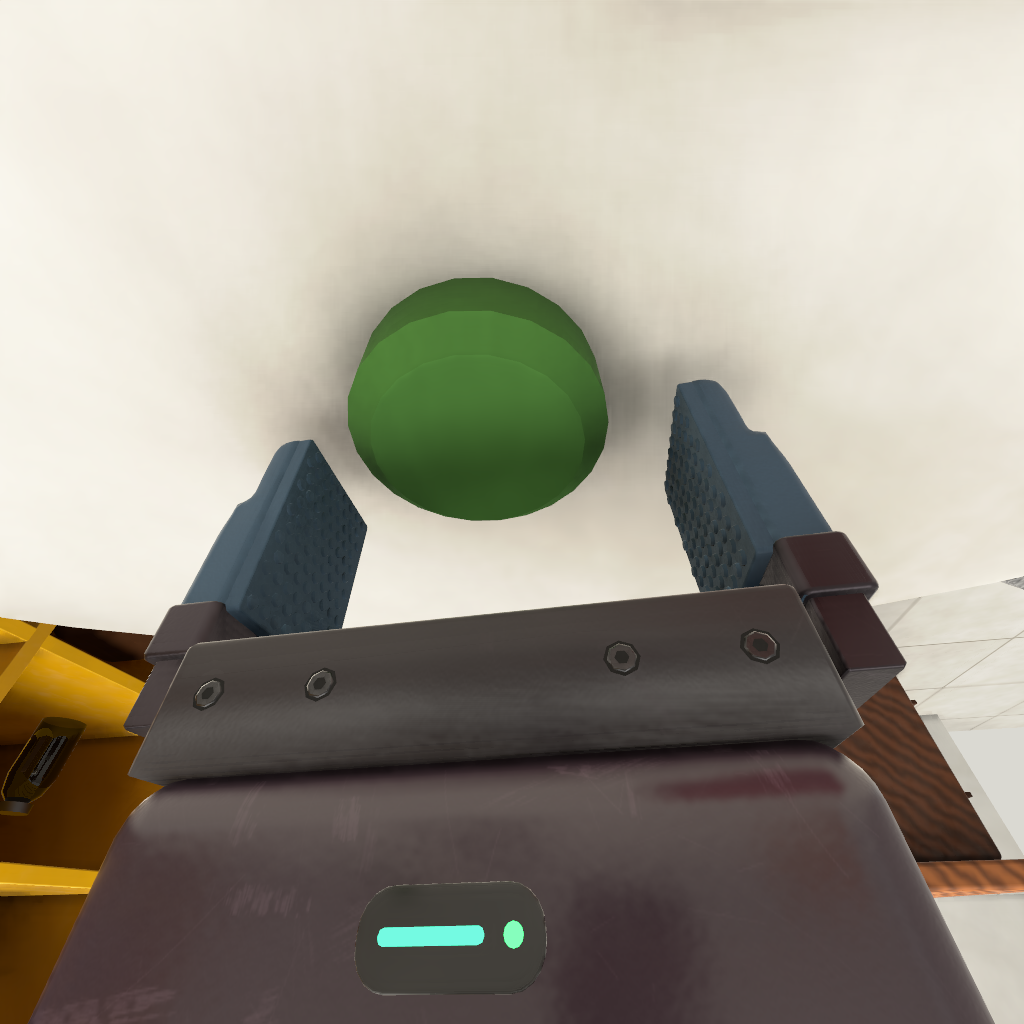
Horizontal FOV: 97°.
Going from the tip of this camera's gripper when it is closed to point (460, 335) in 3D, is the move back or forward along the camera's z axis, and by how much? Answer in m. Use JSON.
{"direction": "back", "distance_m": 0.032}

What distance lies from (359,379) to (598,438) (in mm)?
63

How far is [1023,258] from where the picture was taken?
0.109 meters

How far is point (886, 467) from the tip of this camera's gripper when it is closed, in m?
0.138

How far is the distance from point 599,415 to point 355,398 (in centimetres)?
6.2

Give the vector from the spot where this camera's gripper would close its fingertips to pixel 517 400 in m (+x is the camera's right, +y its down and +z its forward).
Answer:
(0.005, -0.013, -0.022)

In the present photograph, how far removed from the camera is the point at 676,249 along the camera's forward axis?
10.6cm

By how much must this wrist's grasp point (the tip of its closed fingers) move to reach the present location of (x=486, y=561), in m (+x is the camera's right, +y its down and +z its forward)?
(-0.008, 0.035, 0.067)

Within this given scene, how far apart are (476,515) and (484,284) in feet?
0.208

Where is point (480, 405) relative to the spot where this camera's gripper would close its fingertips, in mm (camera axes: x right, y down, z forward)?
(-4, -12, -21)

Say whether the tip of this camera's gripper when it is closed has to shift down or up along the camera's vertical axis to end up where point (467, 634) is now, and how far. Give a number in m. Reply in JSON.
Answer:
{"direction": "down", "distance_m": 0.032}

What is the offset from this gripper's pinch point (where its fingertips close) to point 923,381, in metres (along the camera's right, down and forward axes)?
(0.125, -0.025, 0.003)

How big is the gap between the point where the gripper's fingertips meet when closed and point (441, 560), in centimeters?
7.9

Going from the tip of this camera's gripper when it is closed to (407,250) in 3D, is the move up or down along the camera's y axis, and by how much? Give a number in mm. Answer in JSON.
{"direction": "up", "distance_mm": 47}

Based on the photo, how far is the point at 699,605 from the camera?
6.4cm

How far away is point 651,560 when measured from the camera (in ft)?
0.653

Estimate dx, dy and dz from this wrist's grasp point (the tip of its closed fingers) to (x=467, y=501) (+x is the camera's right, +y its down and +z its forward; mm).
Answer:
(-10, 10, 4)

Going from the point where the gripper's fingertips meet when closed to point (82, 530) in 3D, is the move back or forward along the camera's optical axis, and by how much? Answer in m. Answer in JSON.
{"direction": "forward", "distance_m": 0.048}

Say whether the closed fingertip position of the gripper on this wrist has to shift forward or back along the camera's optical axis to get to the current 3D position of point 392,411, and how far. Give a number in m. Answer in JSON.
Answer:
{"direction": "back", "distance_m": 0.020}

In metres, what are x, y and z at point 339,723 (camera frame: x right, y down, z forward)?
(-0.023, 0.029, 0.062)
